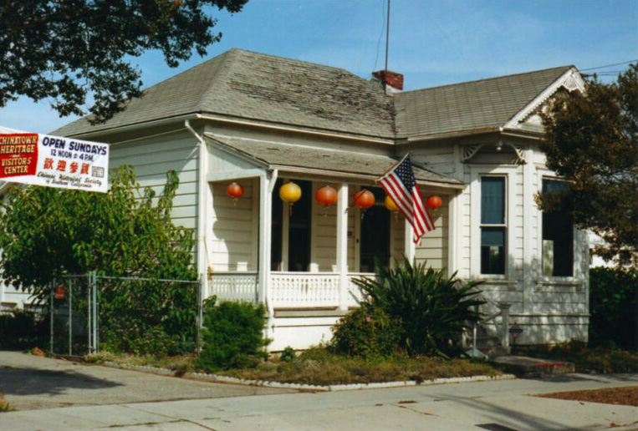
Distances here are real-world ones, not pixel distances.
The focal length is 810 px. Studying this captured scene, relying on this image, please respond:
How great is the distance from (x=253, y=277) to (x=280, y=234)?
105 inches

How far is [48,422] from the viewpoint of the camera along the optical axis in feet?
29.3

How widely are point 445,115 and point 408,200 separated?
4088 millimetres

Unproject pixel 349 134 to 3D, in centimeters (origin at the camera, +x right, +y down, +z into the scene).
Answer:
(71, -192, 1914)

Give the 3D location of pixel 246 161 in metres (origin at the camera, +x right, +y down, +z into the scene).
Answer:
(-1.45, -1.08, 16.20)

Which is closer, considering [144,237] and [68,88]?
[68,88]

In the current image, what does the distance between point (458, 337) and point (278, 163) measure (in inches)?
214

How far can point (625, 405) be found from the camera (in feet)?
39.6

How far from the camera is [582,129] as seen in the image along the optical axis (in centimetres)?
1310

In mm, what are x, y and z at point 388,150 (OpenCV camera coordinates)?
(1727, -1612, 20219)

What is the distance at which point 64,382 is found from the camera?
12453 mm

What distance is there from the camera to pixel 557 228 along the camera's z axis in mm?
18922

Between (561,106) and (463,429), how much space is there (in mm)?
6339

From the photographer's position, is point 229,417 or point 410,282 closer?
point 229,417

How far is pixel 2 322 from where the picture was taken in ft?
63.7

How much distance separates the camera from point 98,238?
15977 millimetres

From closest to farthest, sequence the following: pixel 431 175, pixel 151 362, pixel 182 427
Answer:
pixel 182 427 → pixel 151 362 → pixel 431 175

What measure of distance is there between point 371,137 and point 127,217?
20.8 ft

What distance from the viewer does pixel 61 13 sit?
1116cm

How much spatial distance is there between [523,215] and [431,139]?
9.06ft

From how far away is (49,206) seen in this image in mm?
16531

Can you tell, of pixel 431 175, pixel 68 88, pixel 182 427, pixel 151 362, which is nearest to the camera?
pixel 182 427

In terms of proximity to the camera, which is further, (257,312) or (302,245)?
(302,245)
